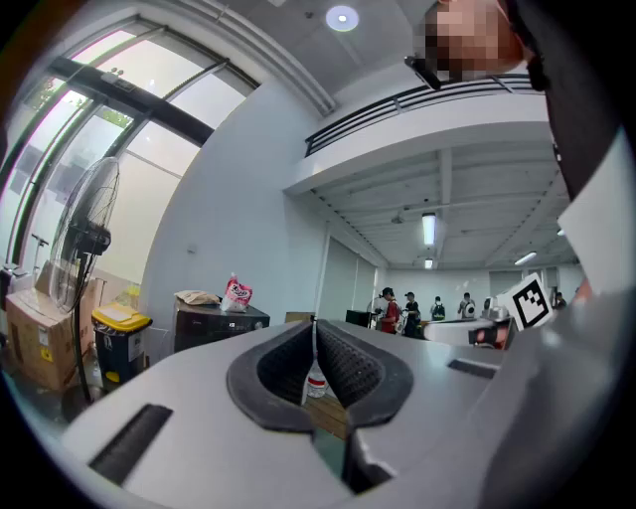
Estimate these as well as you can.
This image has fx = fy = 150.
Who's closer to the camera, the spot at (412, 210) or the spot at (364, 294)?
A) the spot at (412, 210)
B) the spot at (364, 294)

A

Tell me if the spot at (404, 192) is farther away than the spot at (369, 245).
A) No
B) Yes

A

The spot at (350, 162) closer than 2 m to the lens?
A) Yes
B) No

A

